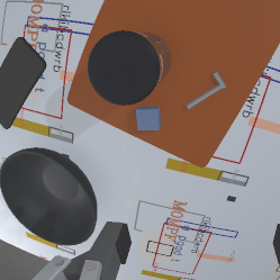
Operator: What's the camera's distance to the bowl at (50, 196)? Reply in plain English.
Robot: Estimated at 466 mm.
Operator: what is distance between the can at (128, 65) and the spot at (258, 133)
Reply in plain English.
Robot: About 219 mm apart.
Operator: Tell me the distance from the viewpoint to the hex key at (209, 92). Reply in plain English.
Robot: It's about 324 mm away.
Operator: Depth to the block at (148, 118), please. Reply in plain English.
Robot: Depth: 348 mm.
